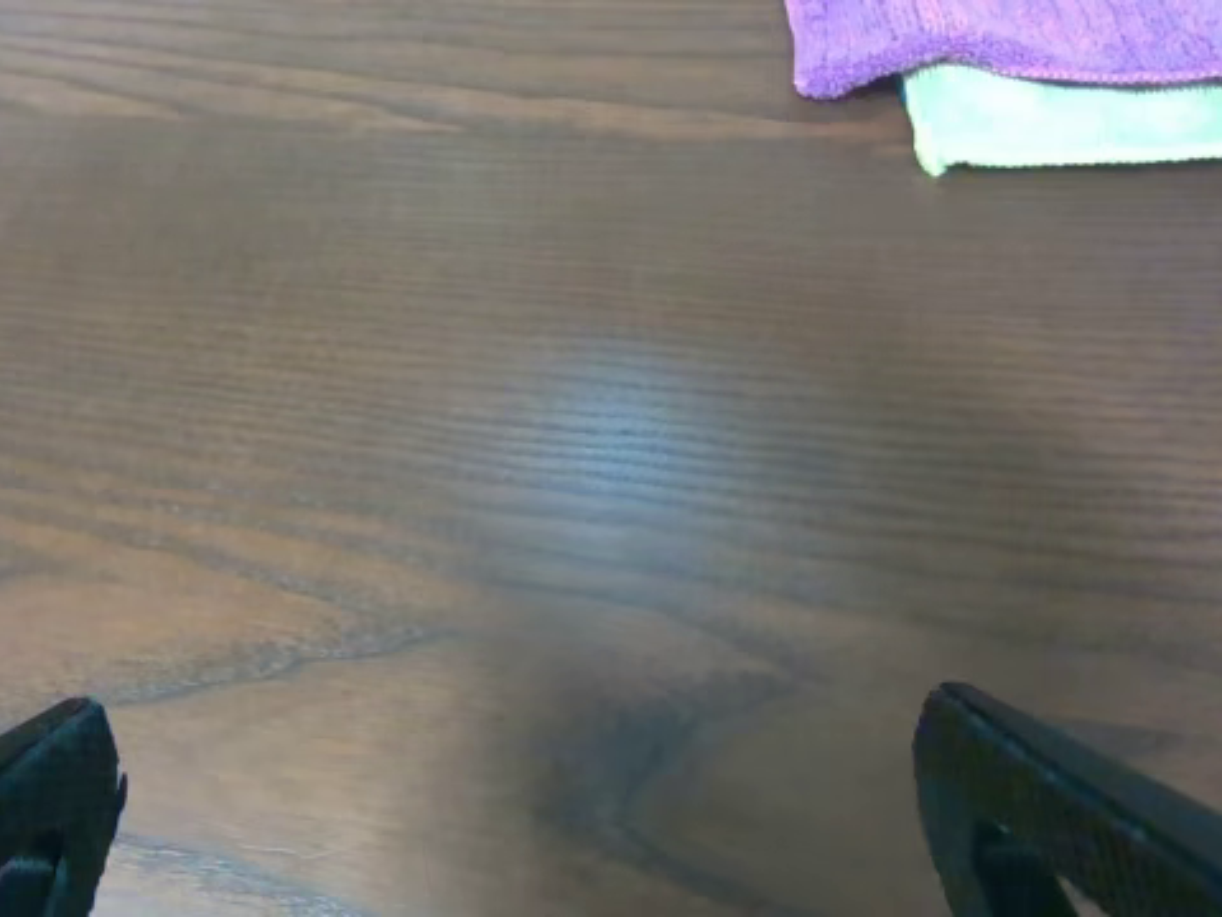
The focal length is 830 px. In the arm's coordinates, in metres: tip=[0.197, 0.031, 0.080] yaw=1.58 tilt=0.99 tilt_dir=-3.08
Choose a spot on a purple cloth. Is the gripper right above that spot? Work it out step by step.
Purple cloth: pixel (1129, 42)
Going straight down, the gripper lands at: (527, 857)
Gap right in the image ~ 0.192 m
Gap up in the image ~ 0.228 m
Image right, in the arm's axes = (cos(yaw), sin(yaw)) = (cos(1.58), sin(1.58)) = (-0.009, 1.000)
Image up, in the arm's axes = (-sin(yaw), cos(yaw)) = (-1.000, -0.009)
Move = gap right * image right + gap up * image up = 0.192 * (-0.009, 1.000) + 0.228 * (-1.000, -0.009) = (-0.230, 0.190) m
Goal = tip + move = (0.197, 0.031) + (-0.230, 0.190) = (-0.033, 0.221) m
Length of the move = sqrt((-0.230)**2 + 0.190**2) = 0.298 m
Lined up (within 0.02 m)? 0.298 >= 0.02, so no
